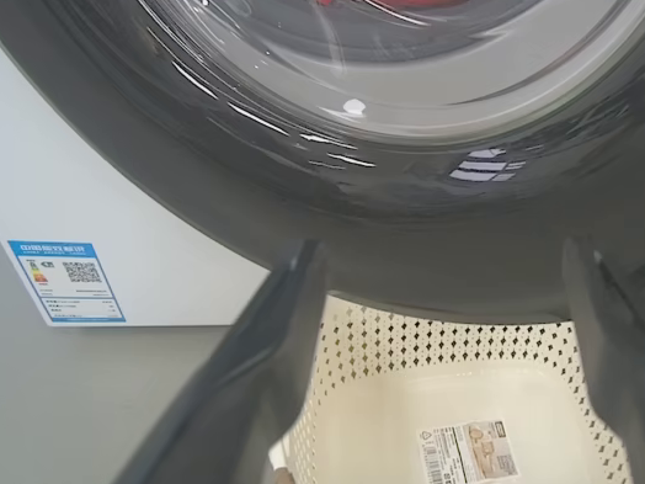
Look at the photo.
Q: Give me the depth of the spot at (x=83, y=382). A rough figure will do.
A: 62 centimeters
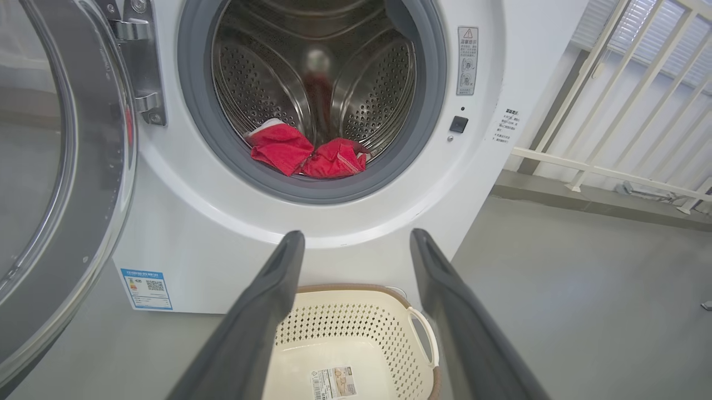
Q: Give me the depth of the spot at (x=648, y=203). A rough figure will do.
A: 176 centimeters
